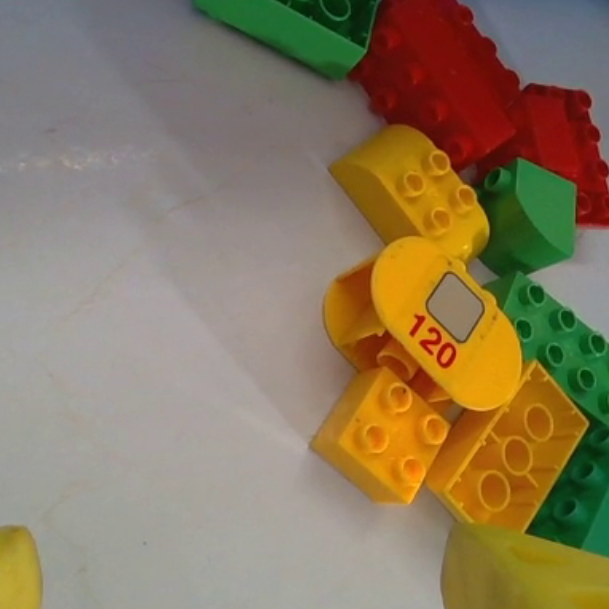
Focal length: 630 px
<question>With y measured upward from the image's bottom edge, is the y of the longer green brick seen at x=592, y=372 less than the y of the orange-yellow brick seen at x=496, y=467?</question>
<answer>No</answer>
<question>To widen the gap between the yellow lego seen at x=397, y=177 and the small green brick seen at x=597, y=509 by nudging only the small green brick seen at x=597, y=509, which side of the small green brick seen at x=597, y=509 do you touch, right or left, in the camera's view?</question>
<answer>Left</answer>
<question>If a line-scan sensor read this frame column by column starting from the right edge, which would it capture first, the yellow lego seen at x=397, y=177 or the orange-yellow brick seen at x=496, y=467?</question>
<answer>The orange-yellow brick</answer>
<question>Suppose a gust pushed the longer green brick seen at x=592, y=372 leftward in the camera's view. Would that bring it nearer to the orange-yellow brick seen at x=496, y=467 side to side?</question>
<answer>Yes</answer>
